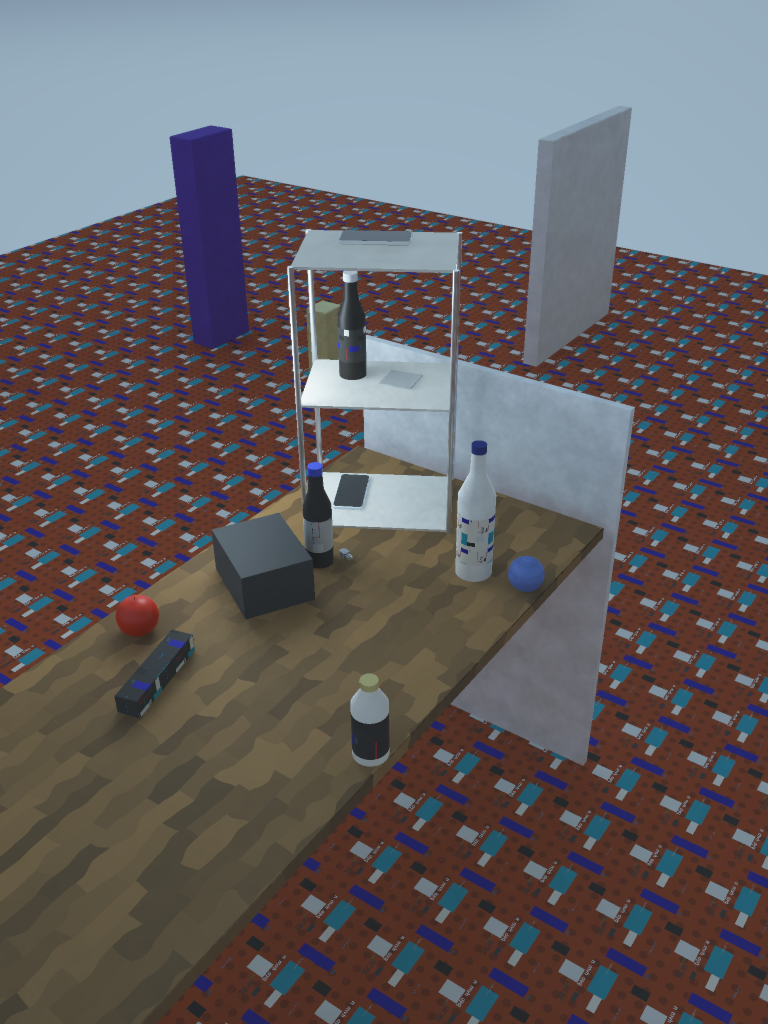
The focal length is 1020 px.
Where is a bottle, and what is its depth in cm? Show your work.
Position in the image: (370, 723)
Edges: (351, 720), (388, 720)
Size in the image = 388 - 351 = 37 px
Physical size ~ 5.9 cm
Depth = focal length * physical size / size in the image = 1020 * 5.9 / 37 = 162.6 cm
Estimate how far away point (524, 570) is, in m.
2.027
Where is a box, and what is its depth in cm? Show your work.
Position in the image: (154, 674)
Edges: (122, 712), (189, 634)
Size in the image = sqrt((189 - 122)**2 + (712 - 634)**2) = 103 px
Physical size ~ 19.4 cm
Depth = focal length * physical size / size in the image = 1020 * 19.4 / 103 = 192.1 cm
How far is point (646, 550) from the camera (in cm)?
353.9
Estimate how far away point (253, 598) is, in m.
1.986
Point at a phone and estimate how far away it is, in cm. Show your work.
Position in the image: (375, 237)
Edges: (340, 237), (411, 238)
Size in the image = sqrt((411 - 340)**2 + (238 - 237)**2) = 71 px
Physical size ~ 14.4 cm
Depth = focal length * physical size / size in the image = 1020 * 14.4 / 71 = 206.9 cm
